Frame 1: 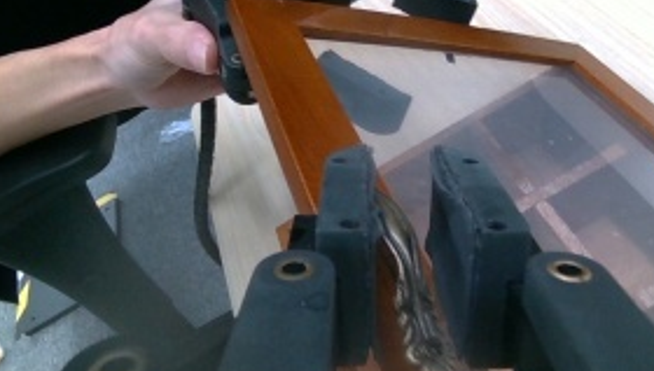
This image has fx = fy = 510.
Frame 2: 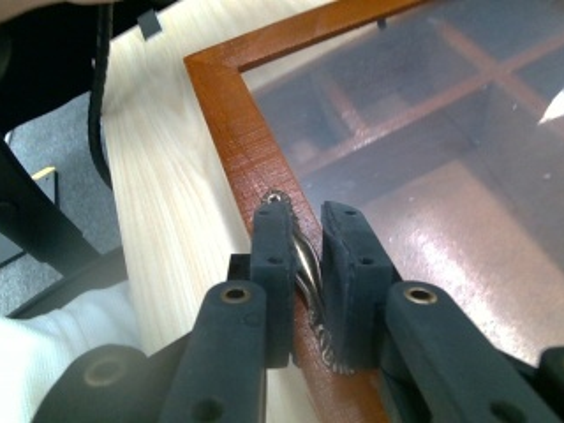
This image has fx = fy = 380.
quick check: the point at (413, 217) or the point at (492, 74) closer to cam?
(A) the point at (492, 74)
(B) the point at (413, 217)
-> B
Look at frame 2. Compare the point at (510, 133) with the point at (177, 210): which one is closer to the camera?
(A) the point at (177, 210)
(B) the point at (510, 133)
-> B
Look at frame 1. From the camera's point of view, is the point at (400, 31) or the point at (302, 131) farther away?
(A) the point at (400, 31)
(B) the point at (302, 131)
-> A
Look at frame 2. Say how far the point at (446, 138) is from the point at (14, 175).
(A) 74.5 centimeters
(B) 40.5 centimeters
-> B
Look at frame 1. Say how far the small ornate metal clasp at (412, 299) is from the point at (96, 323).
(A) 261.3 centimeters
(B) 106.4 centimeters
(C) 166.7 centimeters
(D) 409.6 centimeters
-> C
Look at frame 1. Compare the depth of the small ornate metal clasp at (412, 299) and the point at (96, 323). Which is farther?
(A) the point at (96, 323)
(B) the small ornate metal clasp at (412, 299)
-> A
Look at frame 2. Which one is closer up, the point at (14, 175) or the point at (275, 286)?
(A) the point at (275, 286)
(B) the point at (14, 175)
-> A
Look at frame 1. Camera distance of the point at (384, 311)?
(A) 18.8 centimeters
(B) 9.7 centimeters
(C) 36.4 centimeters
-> B
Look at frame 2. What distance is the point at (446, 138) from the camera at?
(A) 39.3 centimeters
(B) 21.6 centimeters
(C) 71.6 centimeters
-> B
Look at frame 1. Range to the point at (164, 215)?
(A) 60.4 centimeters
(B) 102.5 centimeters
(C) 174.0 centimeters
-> C
